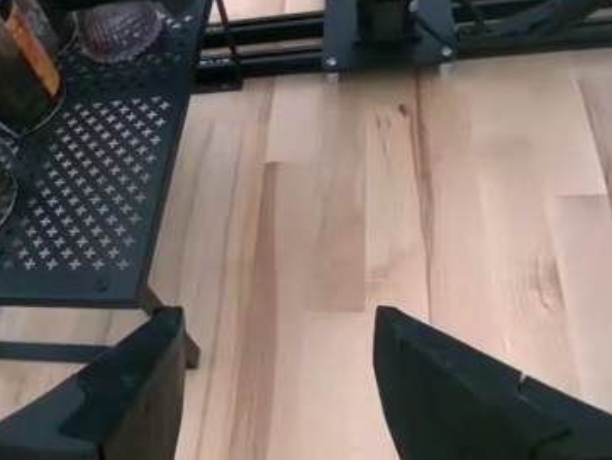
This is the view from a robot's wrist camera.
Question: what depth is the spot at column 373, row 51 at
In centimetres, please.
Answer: 55.2

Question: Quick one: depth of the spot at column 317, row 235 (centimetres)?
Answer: 47.5

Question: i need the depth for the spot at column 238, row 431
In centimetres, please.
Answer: 39.0

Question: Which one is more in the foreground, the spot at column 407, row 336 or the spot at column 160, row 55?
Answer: spot at column 407, row 336

